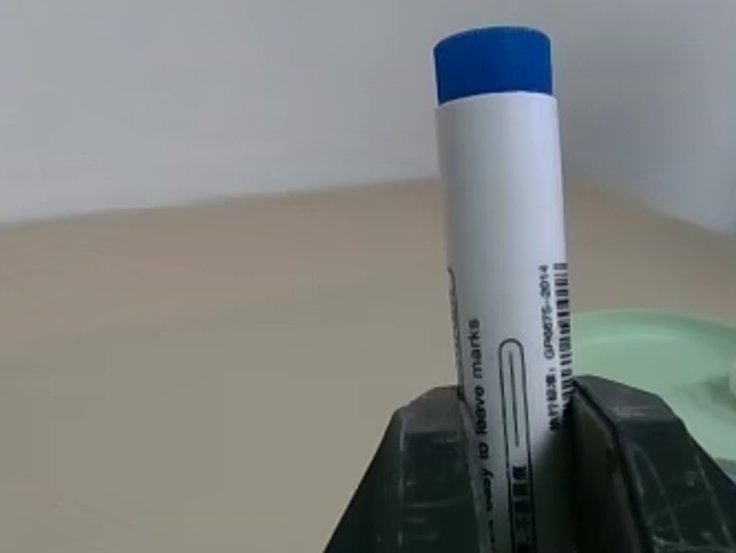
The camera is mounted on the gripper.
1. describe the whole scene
A white marker with a blue end and black printed text, including a barcode, is held upright between two dark, scuffed gripper jaws. Behind it is a plain tan surface with a pale green plate partly visible on the right. Plain light grey walls fill the background.
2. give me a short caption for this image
A gripper holding a white marker with a blue end upright.
3. Which is nearer to the camera, would you say: pixel (549, 175) or pixel (653, 470)?
Pixel (653, 470).
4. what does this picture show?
Dark gripper jaws are holding a white marker with a blue end above a tan surface, with part of a pale green plate at the right.
5. Are the camera and pixel (655, 339) less than 12 inches apart? Reply YES or NO.
NO.
6. How far away does pixel (540, 162) sit from the point where this was shot?
3.6 inches.
7. Depth estimate for the marker near (500, 246), please.
3.5 inches.
